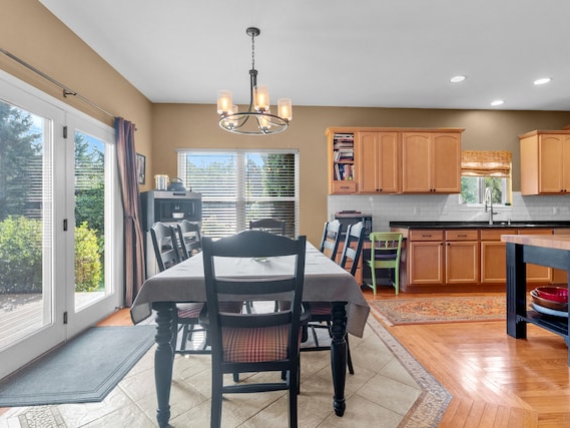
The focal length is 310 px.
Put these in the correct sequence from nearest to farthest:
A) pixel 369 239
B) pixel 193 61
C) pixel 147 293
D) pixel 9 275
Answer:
pixel 147 293, pixel 9 275, pixel 193 61, pixel 369 239

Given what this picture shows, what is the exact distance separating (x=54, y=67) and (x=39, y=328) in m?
2.16

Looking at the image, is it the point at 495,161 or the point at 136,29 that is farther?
the point at 495,161

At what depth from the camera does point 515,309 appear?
276 cm

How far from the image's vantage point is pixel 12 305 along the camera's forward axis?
231 centimetres

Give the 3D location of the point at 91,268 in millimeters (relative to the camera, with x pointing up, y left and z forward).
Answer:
(-568, 2034, 3329)

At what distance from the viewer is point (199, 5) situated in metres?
2.51

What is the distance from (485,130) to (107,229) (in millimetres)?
5677

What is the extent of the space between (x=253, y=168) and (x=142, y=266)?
84.3 inches

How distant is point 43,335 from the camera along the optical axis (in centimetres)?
254

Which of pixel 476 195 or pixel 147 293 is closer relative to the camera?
pixel 147 293

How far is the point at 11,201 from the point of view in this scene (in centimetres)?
229

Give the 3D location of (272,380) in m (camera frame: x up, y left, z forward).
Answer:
(-1.10, 0.08, 2.08)

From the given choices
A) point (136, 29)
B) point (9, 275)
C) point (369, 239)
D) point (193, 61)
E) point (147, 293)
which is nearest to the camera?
point (147, 293)

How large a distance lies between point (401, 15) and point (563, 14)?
1361 millimetres

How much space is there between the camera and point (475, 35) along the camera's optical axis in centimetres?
293

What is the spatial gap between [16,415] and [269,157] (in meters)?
3.98

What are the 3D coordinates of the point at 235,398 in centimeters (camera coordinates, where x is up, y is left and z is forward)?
(-111, 30, 189)

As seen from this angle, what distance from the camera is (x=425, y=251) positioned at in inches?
170

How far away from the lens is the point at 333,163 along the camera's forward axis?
4.68 meters

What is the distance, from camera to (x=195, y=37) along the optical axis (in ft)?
9.77

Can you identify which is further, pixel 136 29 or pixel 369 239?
pixel 369 239

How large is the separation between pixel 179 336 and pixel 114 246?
1.46 meters
